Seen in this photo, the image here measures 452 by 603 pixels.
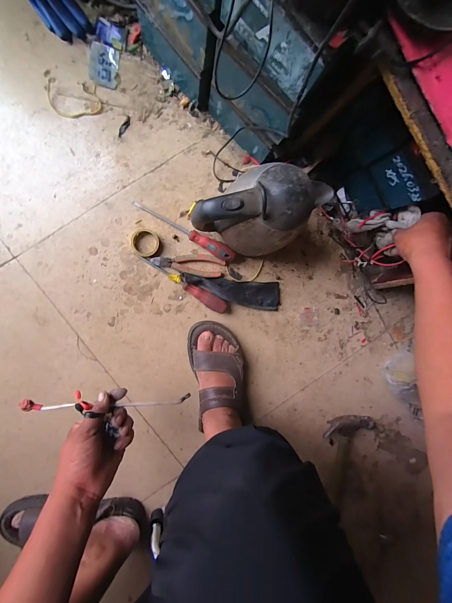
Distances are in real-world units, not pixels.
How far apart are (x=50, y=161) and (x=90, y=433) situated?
0.510 meters

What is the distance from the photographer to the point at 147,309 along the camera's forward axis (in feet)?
1.918

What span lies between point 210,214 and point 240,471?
0.310m

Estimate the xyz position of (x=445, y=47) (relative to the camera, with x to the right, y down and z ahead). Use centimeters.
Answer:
(25.4, -29.4, 31.2)

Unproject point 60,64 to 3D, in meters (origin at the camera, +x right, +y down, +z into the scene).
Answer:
(-0.317, -0.455, 0.517)

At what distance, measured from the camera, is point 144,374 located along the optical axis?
60.1 cm

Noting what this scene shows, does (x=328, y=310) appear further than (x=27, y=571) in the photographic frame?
Yes

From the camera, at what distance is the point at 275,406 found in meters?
0.656

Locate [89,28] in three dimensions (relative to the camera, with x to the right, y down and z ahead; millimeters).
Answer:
(-260, -521, 514)

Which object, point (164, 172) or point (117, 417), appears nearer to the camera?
point (117, 417)

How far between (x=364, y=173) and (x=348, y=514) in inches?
33.92

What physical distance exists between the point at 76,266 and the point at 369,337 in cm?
69.6

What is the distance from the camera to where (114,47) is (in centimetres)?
52.4

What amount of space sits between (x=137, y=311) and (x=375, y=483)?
783 mm

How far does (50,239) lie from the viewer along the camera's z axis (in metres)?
0.544

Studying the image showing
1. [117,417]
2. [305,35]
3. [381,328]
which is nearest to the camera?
[305,35]

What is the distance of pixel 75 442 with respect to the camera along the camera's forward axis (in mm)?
368

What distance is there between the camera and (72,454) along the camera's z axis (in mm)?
358

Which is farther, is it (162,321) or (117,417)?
(162,321)

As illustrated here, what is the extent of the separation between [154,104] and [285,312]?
0.514 meters

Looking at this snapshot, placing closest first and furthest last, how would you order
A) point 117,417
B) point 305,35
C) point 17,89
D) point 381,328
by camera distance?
point 305,35 → point 117,417 → point 17,89 → point 381,328

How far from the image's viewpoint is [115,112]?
53.7cm

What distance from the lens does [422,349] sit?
0.358 m
